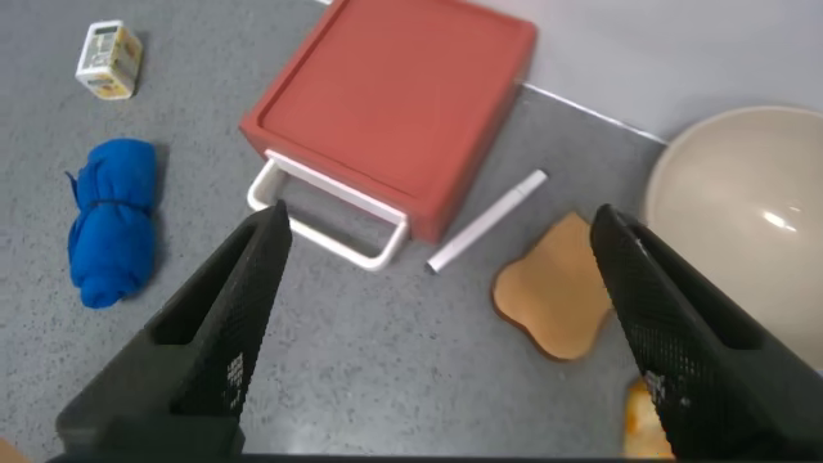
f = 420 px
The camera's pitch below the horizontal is 70°.
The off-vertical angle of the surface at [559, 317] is 89°.
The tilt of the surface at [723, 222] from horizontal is 16°.
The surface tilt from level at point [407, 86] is 0°.
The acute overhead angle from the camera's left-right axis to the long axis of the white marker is 40°.
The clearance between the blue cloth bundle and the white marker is 264 millimetres.
